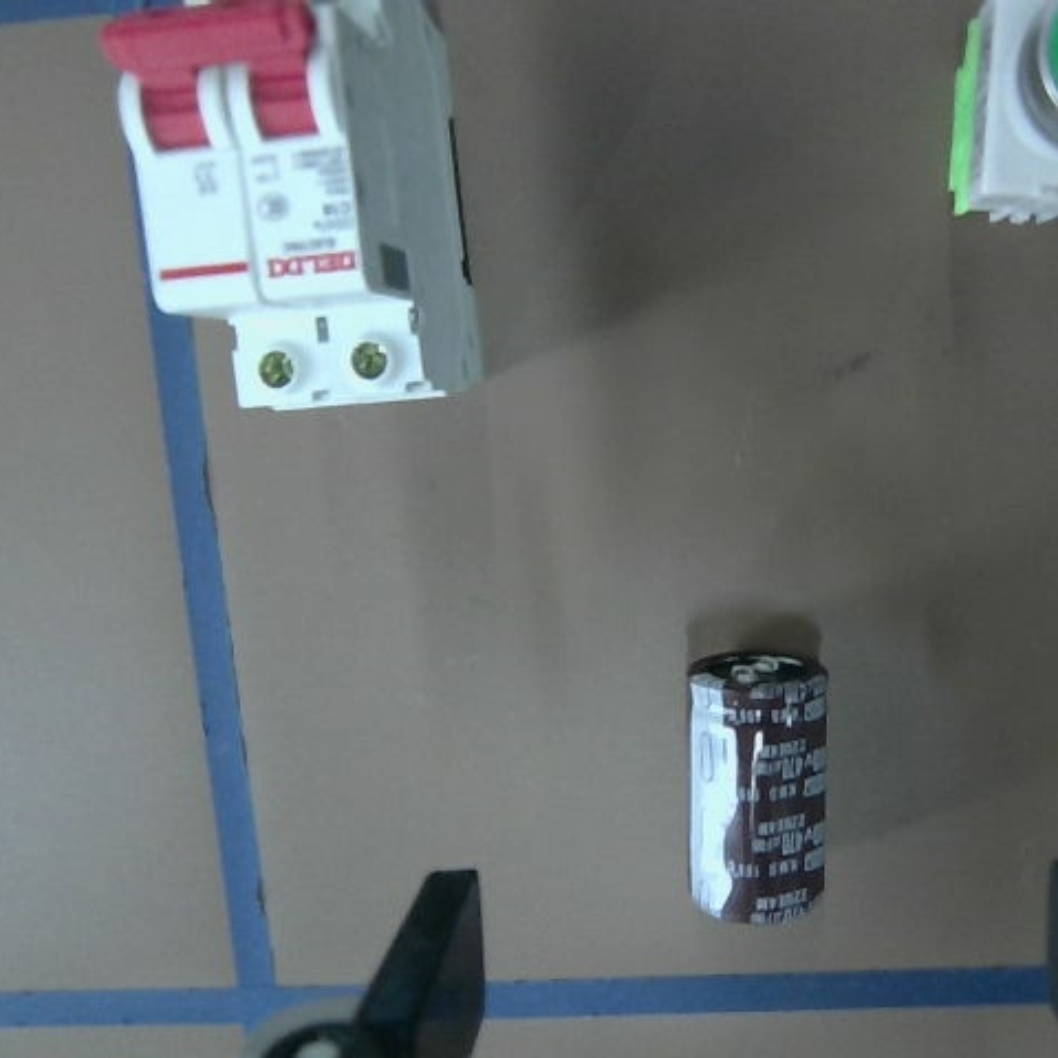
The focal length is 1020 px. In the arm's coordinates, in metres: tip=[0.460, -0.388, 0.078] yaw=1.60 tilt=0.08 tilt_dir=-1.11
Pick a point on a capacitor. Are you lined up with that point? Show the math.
Capacitor: at (757, 699)
Going straight down, the gripper lands at: (757, 783)
Error right in the image: about 0.000 m
Error up in the image: about 0.017 m
Image right, in the arm's axes = (cos(yaw), sin(yaw)) = (cos(1.60), sin(1.60)) = (-0.029, 1.000)
Image up, in the arm's axes = (-sin(yaw), cos(yaw)) = (-1.000, -0.029)
Move = error right * image right + error up * image up = 0.000 * (-0.029, 1.000) + 0.017 * (-1.000, -0.029) = (-0.017, 0.000) m
Goal = tip + move = (0.460, -0.388) + (-0.017, 0.000) = (0.443, -0.388) m
Distance to move = sqrt((-0.017)^2 + 0.000^2) = 0.017 m
Lined up (within 0.02 m)? 0.017 < 0.02, so yes
